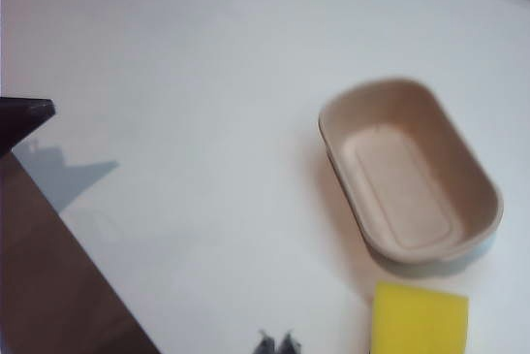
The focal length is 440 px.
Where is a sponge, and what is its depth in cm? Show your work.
Location: (417, 347)
Endpoints: (371, 345), (464, 351)
Size in pixels = sqrt((464 - 371)^2 + (351 - 345)^2) = 93 px
Real size ≈ 6.2 cm
Distance from the camera = focal length * real size / size in pixels = 440 * 6.2 / 93 = 29.3 cm
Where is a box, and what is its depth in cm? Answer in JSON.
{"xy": [413, 172], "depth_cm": 41.6}
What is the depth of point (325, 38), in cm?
54.6
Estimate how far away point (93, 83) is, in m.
0.57
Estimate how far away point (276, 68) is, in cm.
53.1
